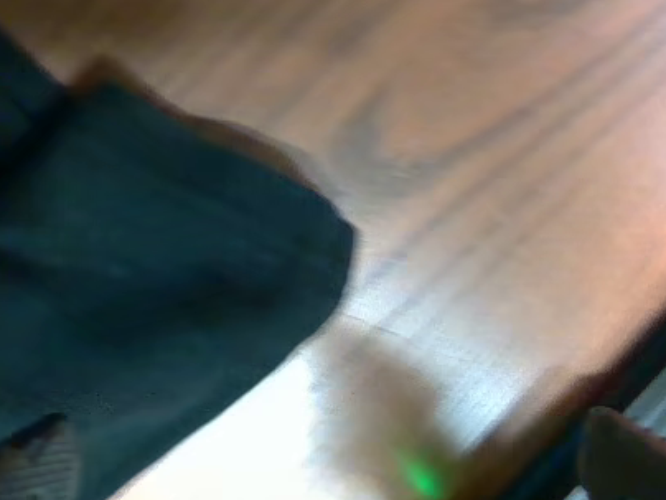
Input: Estimate how far the black garment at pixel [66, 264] sits to the left or right of the gripper tips. [centimetres] Just the number. Use signs: + is left.
Output: 6.6
Input: Where is the black garment vertically relative to where my hand is pointing, in the wrist camera image (centimetres)? Just the number. Count down as positive.
Output: -1.4
Input: how far forward along the approach axis is the black garment relative to the finger tips
[centimetres] Just the number.
Output: 5.1
